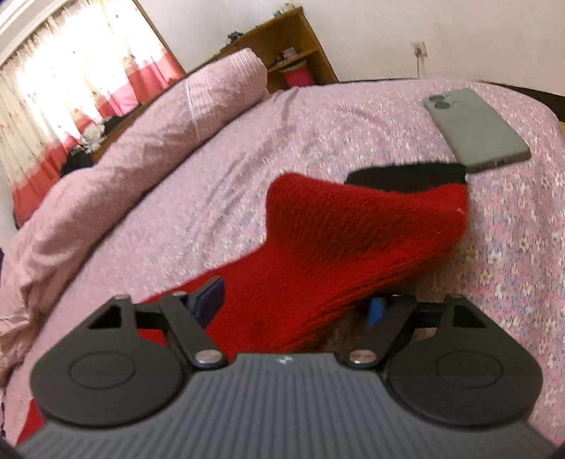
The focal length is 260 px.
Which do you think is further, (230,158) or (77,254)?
(77,254)

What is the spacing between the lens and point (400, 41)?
3.746ft

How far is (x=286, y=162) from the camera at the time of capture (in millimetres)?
331

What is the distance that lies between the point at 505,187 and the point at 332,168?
6.86 inches

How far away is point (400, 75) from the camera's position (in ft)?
4.349

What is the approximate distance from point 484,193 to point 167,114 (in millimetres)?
754

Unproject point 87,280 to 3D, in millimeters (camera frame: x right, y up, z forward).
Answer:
(-472, -147, 480)

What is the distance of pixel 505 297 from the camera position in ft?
0.365

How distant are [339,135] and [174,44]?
276.0 cm

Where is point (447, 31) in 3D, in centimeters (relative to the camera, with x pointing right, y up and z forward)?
(80.9, 93.8, 87.6)

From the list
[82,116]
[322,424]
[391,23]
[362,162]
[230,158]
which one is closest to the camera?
[322,424]

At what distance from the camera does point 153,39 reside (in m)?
1.931

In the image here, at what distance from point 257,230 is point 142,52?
2.691 m

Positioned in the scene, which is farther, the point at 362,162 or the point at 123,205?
the point at 123,205

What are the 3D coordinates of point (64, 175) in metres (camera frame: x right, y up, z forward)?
(-2.042, 0.395, 1.746)

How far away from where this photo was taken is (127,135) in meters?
0.655

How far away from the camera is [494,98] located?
0.220 meters

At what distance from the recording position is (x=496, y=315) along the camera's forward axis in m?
0.109

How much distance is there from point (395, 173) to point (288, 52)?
2053mm

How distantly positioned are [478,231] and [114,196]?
0.725 meters

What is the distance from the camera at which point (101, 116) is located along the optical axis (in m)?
2.065

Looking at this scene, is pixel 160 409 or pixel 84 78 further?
pixel 84 78

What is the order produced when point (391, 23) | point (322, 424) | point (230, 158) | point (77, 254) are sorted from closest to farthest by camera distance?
point (322, 424) < point (230, 158) < point (77, 254) < point (391, 23)
